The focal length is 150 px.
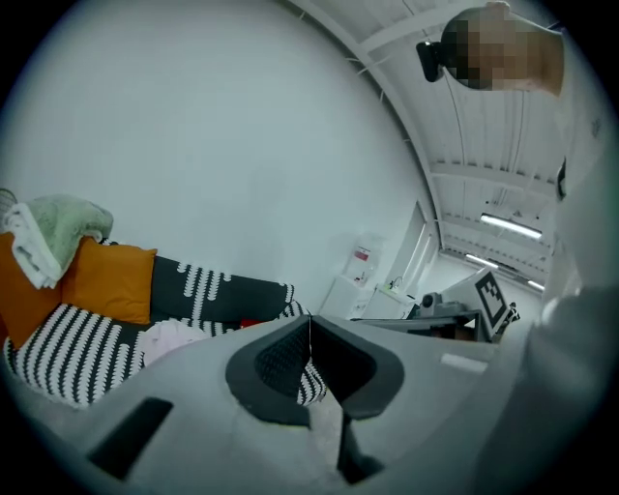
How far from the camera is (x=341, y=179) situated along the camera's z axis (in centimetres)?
112.3

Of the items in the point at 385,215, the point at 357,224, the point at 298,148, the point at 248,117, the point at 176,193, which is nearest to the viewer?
the point at 176,193

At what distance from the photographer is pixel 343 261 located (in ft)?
4.602

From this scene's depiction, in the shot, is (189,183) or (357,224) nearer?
(189,183)

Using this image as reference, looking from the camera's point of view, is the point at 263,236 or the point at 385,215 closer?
the point at 263,236

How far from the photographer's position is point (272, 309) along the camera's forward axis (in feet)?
3.208

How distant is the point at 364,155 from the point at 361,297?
1.288 metres

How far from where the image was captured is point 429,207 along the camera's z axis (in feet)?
8.708

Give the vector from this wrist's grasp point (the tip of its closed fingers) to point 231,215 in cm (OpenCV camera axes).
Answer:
(-44.7, -22.4, 65.7)

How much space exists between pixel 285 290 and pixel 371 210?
1160mm

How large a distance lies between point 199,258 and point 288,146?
2.850ft

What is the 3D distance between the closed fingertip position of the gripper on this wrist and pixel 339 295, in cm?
127.8

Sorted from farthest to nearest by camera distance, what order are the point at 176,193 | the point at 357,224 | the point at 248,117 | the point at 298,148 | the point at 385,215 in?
the point at 385,215
the point at 357,224
the point at 298,148
the point at 248,117
the point at 176,193

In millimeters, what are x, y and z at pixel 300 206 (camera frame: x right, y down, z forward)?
(-60, -268, 991)

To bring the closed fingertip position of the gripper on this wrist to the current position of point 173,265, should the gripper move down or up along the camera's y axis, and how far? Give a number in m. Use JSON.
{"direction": "down", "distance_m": 0.056}

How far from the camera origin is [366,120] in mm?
1080

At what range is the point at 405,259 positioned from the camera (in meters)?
2.836

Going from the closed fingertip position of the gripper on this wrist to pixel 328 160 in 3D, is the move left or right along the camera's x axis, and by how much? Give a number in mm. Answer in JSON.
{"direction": "right", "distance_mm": 138}

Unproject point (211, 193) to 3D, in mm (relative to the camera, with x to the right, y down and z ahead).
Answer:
(-523, -275, 676)

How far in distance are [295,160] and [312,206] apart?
0.338m

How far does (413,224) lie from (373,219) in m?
1.847

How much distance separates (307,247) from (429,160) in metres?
2.356

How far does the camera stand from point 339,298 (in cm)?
127.2

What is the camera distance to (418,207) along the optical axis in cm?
258.5

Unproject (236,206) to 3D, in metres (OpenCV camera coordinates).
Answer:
(-0.412, -0.220, 0.768)

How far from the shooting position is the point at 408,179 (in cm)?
178.1
